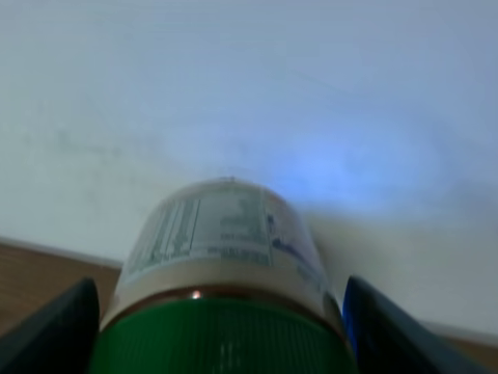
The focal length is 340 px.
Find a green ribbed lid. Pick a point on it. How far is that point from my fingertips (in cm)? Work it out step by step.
Where the fingertips would meet: at (216, 309), depth ≈ 9.5 cm
Green ribbed lid: at (202, 336), depth ≈ 6.3 cm
Ahead = object depth - fingertip depth = 6.3 - 9.5 = -3.2 cm
Right of the fingertips ≈ -0.2 cm
Down from the fingertips ≈ -0.7 cm
Total distance = √(ahead² + right² + down²) = √((-3.2)² + (-0.2)² + (-0.7)²) = 3.3 cm
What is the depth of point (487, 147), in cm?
18.2
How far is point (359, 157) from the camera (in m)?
0.204
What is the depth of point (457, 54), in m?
0.158
